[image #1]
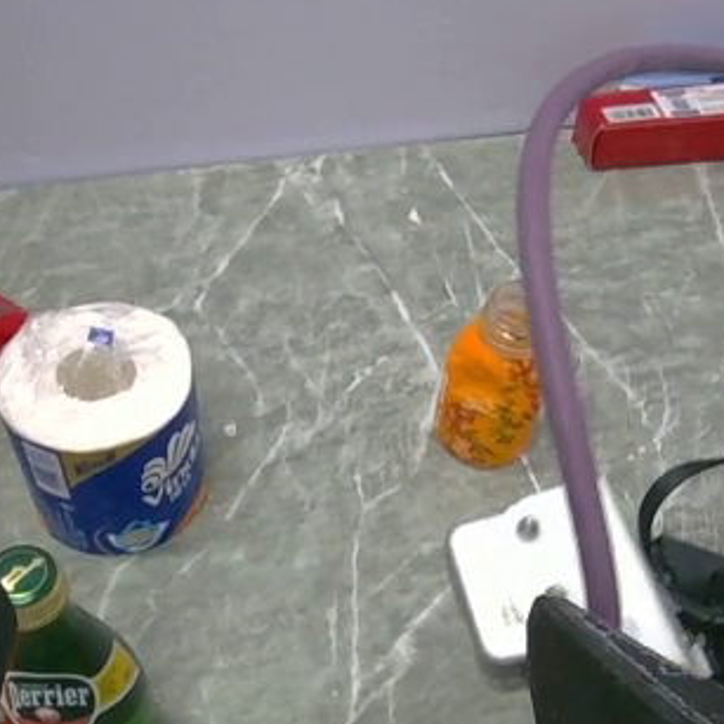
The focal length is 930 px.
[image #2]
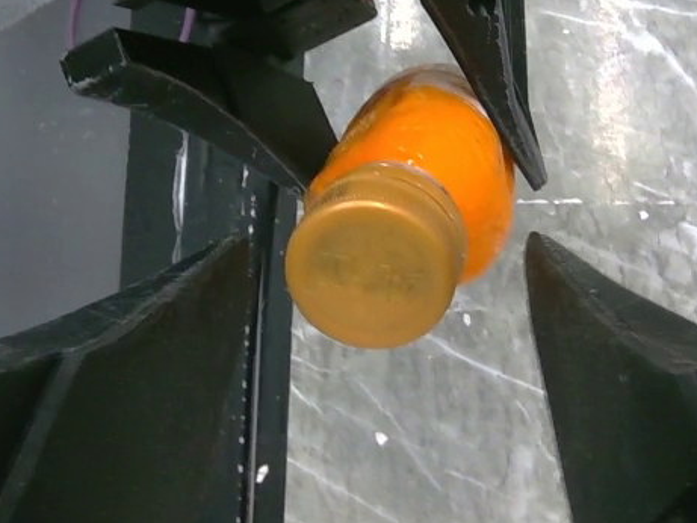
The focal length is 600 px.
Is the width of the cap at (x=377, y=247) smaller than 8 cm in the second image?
yes
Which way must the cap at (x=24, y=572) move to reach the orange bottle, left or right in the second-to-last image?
right
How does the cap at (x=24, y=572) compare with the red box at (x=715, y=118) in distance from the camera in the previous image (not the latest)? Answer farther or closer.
closer
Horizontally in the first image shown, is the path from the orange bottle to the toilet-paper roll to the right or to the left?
left
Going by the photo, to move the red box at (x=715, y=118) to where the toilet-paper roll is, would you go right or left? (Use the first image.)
left
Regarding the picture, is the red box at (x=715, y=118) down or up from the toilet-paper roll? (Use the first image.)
up
